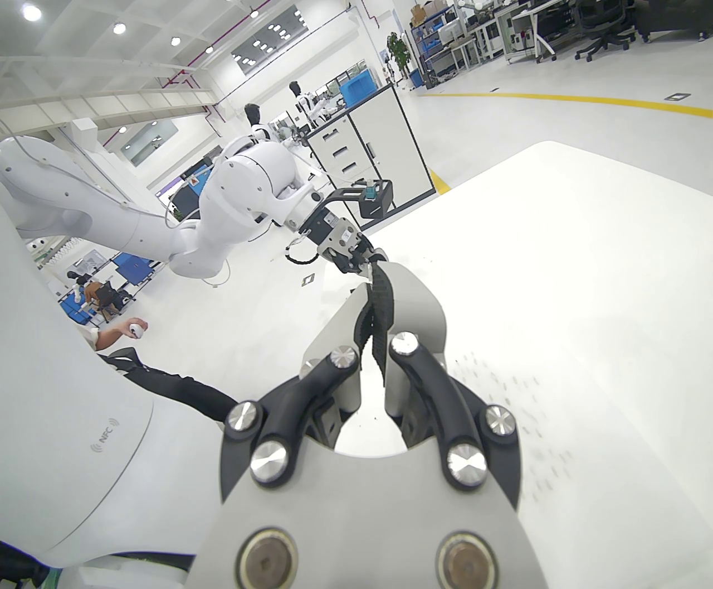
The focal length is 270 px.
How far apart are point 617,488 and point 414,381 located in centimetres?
22.3

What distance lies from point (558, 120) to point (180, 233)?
2879 mm

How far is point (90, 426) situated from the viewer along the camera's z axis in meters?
0.269

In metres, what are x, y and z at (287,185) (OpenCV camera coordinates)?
(-0.106, -0.145, 0.400)

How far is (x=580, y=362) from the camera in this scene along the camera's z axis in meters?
0.244

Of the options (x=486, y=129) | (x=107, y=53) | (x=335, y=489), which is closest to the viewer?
(x=335, y=489)

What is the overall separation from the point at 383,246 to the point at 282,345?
150.6cm

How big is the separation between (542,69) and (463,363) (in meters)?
4.797

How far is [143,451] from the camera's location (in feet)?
0.987

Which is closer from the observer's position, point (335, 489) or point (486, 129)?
point (335, 489)

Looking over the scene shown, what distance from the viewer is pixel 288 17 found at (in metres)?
5.234

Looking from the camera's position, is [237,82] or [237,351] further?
[237,82]

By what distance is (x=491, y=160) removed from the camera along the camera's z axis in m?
2.191

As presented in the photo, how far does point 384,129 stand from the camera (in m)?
2.066

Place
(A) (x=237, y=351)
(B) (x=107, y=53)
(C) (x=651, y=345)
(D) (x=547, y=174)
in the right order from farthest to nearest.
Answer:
(B) (x=107, y=53) → (A) (x=237, y=351) → (D) (x=547, y=174) → (C) (x=651, y=345)

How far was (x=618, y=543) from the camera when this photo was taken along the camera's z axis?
0.489ft

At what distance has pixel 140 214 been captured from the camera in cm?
44.2

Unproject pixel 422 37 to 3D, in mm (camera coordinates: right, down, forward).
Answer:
(1259, -4810, 5024)

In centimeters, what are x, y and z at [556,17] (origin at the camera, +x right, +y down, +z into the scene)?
(269.2, -360.8, 327.8)

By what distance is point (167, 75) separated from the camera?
5.380 metres

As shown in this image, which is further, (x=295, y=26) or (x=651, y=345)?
(x=295, y=26)

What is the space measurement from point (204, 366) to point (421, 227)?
236.2 cm

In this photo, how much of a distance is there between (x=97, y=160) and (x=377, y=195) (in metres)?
6.555
